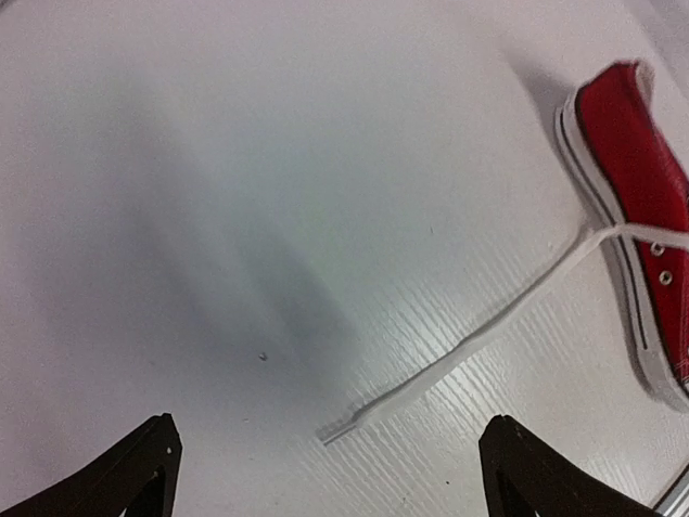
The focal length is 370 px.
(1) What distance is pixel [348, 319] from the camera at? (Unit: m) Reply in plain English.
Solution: From the lens, pixel [348, 319] is about 0.18 meters away.
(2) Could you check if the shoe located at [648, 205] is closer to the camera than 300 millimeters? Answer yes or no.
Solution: yes
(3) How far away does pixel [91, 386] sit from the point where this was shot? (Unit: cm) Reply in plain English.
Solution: The distance between the lens and pixel [91, 386] is 17 centimeters.
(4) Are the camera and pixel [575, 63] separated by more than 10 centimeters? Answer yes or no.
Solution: yes
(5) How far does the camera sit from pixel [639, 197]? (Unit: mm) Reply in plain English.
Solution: Pixel [639, 197] appears at a camera distance of 159 millimeters.
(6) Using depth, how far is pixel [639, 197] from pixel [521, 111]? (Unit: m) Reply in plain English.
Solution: Pixel [639, 197] and pixel [521, 111] are 0.09 meters apart.
